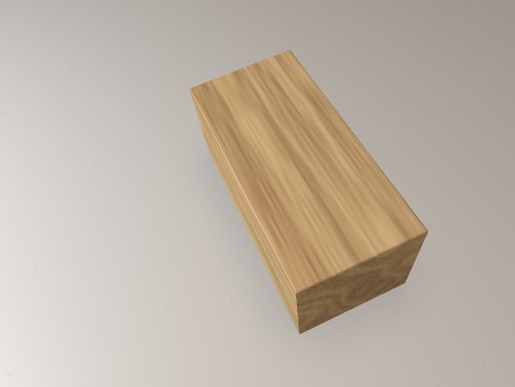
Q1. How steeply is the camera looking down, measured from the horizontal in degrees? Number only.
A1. 57

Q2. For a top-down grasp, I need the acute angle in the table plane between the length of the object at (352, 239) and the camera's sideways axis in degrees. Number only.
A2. 66

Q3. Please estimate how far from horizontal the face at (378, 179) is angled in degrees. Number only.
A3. 0

